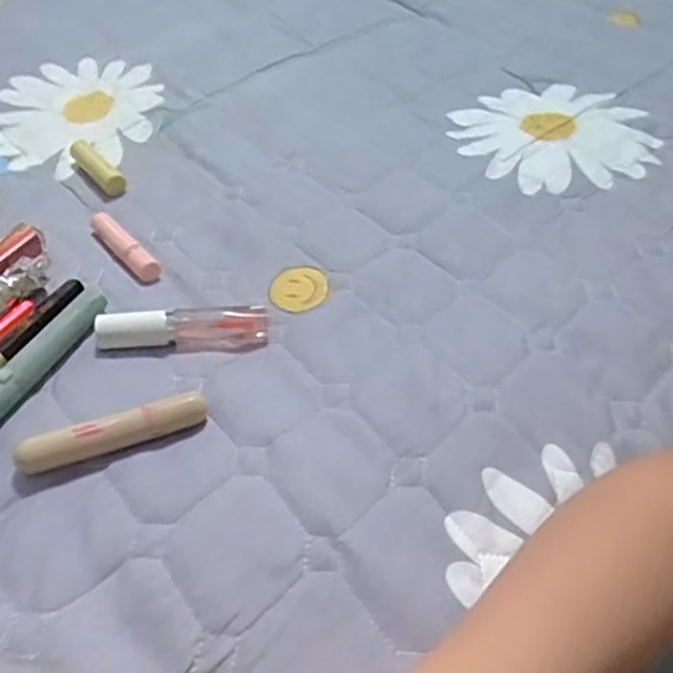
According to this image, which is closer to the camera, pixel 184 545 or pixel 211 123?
pixel 184 545

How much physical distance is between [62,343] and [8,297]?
0.063m

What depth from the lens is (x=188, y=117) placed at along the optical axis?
0.661 metres

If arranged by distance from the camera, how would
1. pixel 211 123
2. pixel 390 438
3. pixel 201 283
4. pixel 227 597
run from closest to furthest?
pixel 227 597 < pixel 390 438 < pixel 201 283 < pixel 211 123

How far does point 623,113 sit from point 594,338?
0.298m

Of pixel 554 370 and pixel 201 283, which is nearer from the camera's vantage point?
pixel 554 370

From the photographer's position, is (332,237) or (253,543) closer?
(253,543)

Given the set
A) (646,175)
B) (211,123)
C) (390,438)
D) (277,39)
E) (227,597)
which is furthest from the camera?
(277,39)

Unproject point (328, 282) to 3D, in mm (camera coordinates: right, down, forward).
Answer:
(-6, -38, 496)

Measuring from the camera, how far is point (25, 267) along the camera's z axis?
47.5 cm

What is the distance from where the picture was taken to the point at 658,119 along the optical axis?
2.120 ft

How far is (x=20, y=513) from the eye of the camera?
37.1 cm

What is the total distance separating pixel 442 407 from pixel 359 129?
322 mm

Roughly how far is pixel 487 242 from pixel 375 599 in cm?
28.9

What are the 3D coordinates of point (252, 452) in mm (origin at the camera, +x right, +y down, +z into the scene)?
(-47, 65, 398)

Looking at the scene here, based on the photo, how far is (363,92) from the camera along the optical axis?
2.293ft

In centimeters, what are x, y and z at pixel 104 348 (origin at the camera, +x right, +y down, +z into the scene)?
(-14.4, 0.7, 44.4)

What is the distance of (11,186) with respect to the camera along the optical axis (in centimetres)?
57.9

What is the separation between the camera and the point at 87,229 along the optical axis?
0.543 m

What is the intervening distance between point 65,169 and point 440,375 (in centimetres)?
37.3

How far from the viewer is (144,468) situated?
1.286ft

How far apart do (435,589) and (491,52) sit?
0.586 metres

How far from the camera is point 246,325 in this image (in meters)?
0.460
